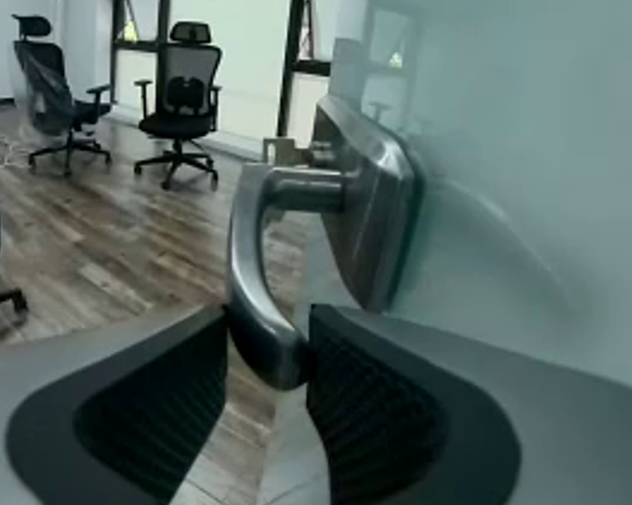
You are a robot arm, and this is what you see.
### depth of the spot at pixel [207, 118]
Approx. 236.7 centimeters

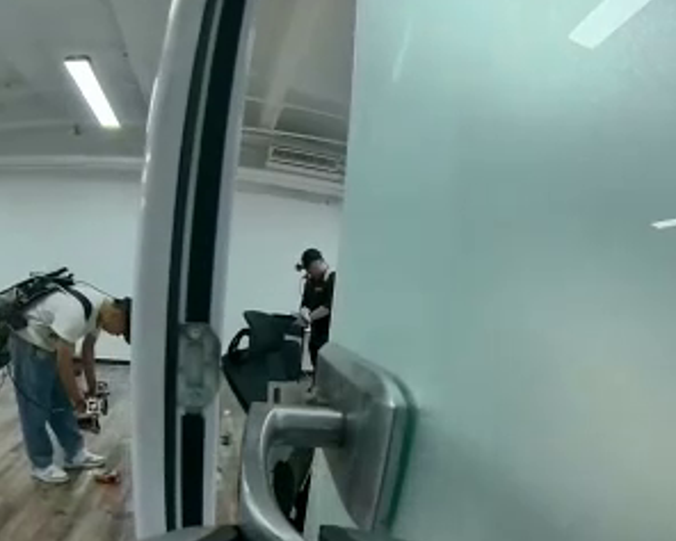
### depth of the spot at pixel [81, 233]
Approx. 372.2 centimeters

